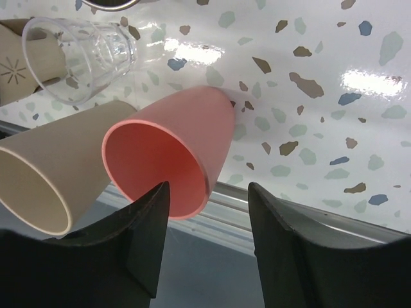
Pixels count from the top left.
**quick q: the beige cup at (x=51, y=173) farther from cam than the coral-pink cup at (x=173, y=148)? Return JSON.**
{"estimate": false}

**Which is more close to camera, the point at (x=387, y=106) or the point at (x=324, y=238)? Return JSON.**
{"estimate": "point at (x=324, y=238)"}

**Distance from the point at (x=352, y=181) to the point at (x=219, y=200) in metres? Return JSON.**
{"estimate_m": 0.142}

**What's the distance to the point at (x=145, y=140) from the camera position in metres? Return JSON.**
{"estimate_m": 0.198}

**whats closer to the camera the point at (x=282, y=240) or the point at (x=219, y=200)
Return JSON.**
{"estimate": "point at (x=282, y=240)"}

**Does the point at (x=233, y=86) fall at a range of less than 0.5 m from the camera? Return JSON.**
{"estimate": true}

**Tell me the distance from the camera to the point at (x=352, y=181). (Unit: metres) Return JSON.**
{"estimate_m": 0.232}

